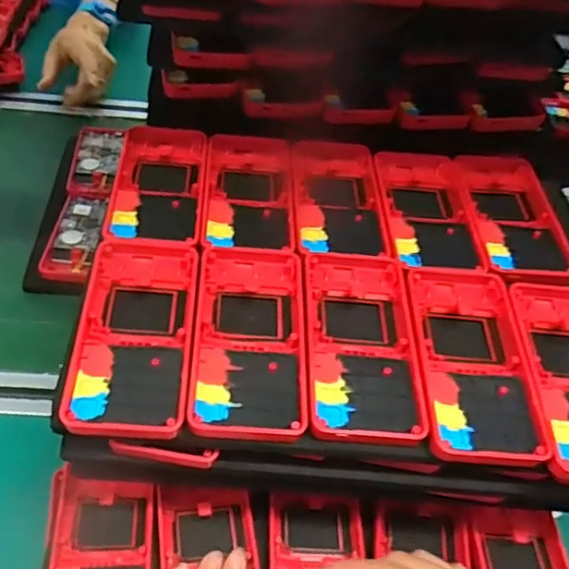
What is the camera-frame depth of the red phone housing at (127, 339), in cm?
33.2
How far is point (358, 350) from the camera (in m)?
0.337
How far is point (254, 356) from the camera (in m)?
0.332
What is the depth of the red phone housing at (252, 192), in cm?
41.7
